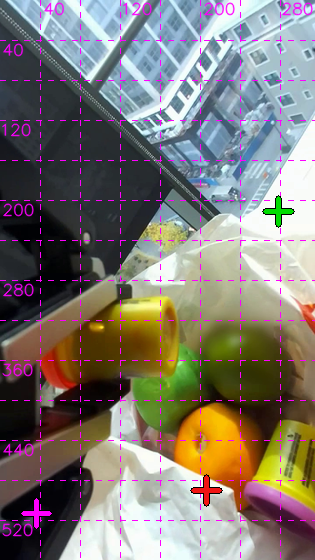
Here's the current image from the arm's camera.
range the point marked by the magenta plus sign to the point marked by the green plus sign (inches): 14.7
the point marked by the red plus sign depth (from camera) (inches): 8.0
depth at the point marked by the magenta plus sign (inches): 4.3
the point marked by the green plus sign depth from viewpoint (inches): 15.2
